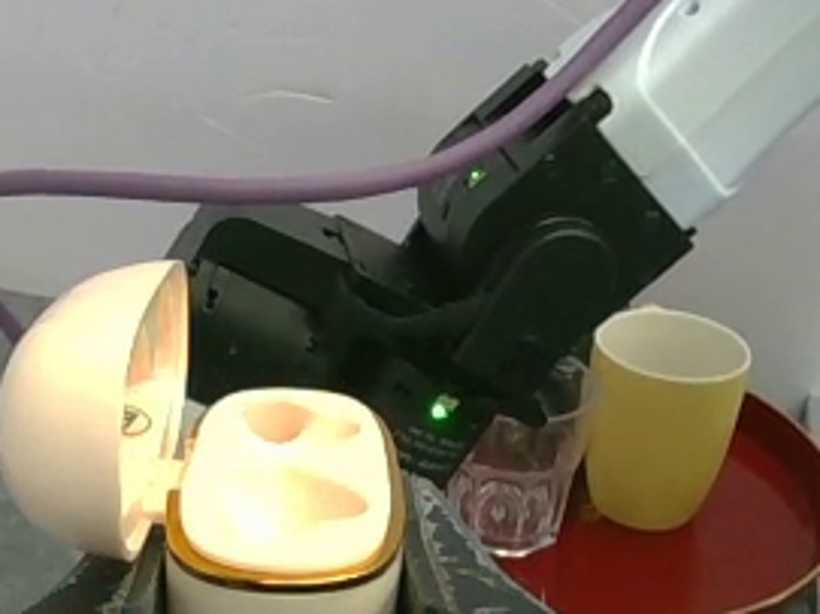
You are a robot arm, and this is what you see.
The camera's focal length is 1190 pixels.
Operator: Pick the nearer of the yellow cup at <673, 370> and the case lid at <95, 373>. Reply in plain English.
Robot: Weighing the yellow cup at <673, 370> against the case lid at <95, 373> for camera distance, the nearer is the case lid.
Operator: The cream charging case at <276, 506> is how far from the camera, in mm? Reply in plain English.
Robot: The camera sees the cream charging case at <276, 506> at a depth of 113 mm.
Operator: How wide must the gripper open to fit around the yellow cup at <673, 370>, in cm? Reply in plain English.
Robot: From the image, the width of the yellow cup at <673, 370> is estimated at 7.2 cm.
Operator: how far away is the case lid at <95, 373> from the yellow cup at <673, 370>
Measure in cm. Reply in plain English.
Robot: The distance of the yellow cup at <673, 370> from the case lid at <95, 373> is about 57.8 cm.
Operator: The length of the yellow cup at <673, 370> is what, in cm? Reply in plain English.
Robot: The longest side of the yellow cup at <673, 370> is approximately 11.8 cm.
